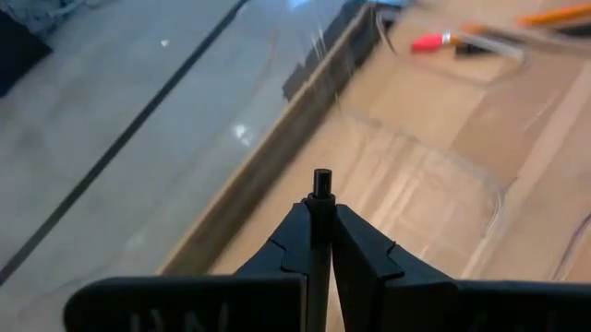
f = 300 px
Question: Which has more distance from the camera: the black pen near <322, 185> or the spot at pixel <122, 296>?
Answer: the black pen near <322, 185>

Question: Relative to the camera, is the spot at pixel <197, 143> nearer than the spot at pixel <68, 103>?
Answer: yes

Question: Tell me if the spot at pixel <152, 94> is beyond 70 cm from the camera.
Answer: yes

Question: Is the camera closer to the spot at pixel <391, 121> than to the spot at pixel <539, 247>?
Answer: no

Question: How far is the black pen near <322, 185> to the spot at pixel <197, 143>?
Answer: around 122.3 cm

